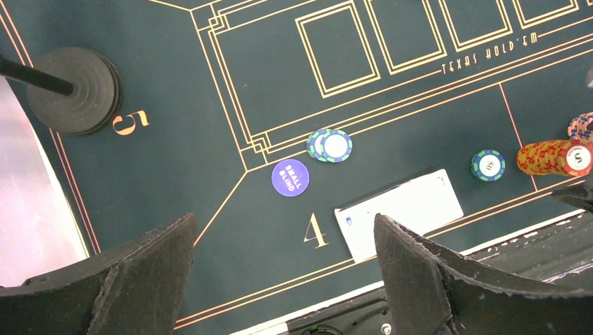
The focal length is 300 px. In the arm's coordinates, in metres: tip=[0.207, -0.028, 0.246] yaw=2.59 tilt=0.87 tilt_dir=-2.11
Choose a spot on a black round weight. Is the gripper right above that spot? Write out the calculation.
Black round weight: at (75, 113)
Spot straight below the gripper: (294, 195)
Gap right in the picture ≈ -0.268 m
Gap up in the picture ≈ 0.098 m
Picture right, in the arm's axes = (cos(yaw), sin(yaw)) = (cos(2.59), sin(2.59)) = (-0.852, 0.524)
Picture up, in the arm's axes = (-sin(yaw), cos(yaw)) = (-0.524, -0.852)
Move = gap right × picture right + gap up × picture up = -0.268 × (-0.852, 0.524) + 0.098 × (-0.524, -0.852) = (0.177, -0.224) m
Target = tip + move = (0.207, -0.028) + (0.177, -0.224) = (0.384, -0.252) m
Distance to move = √(0.177² + (-0.224)²) = 0.285 m
Lined up (within 0.02 m)? 0.285 ≥ 0.02, so no
